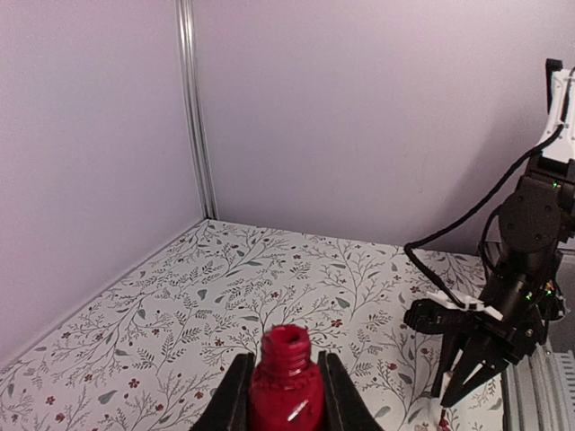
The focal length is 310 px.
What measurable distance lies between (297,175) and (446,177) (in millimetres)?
351

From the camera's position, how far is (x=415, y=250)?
2.035ft

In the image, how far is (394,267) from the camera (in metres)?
0.567

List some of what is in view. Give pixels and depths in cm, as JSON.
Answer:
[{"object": "small glossy red bottle", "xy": [287, 400], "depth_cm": 6.3}]

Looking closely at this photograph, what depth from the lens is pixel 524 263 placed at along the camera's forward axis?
207mm

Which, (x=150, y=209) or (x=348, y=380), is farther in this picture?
(x=150, y=209)

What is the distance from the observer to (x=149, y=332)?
44.1cm

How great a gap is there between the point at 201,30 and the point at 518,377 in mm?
960

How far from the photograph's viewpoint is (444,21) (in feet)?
1.537

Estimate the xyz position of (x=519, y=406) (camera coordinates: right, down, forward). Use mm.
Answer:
(293, 243, 249)

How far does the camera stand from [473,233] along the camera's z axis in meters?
0.610

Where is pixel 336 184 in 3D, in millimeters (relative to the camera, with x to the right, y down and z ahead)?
(122, -63, 712)

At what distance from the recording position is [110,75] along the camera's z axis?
52.8 cm

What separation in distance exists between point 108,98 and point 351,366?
2.157 feet

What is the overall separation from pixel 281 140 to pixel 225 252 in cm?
29.6

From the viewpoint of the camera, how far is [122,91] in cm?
56.5

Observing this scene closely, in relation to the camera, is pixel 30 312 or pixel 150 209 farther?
pixel 150 209

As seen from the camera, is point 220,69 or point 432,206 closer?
point 432,206
